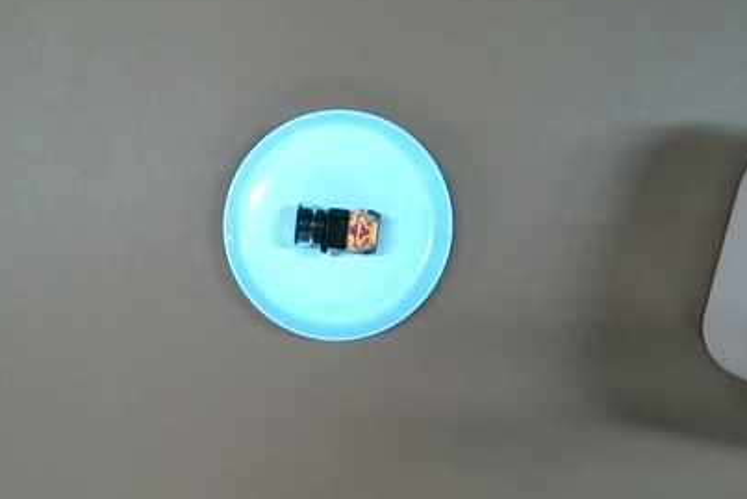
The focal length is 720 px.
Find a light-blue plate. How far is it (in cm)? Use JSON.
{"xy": [327, 160], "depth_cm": 58.7}
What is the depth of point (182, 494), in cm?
63.8
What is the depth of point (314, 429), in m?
0.62
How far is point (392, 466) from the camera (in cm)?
62.7
